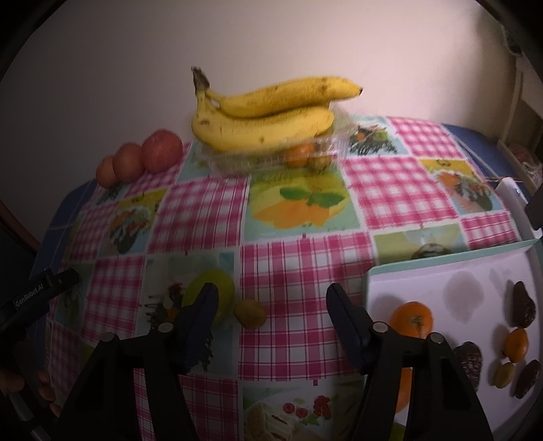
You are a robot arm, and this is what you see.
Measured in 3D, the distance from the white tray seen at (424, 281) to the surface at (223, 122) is 10.2 in.
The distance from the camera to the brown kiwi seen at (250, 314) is 5.8 in.
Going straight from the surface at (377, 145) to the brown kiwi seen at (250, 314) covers 10.8 in.
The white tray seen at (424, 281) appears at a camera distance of 5.5 in.
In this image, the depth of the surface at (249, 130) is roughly 7.9 in.
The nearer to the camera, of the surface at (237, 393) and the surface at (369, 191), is the surface at (237, 393).
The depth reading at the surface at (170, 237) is 8.7 in.
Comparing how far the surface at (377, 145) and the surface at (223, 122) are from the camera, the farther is the surface at (377, 145).
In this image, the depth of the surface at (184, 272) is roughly 7.7 in.
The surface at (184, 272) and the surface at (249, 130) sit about 6.4 in from each other.
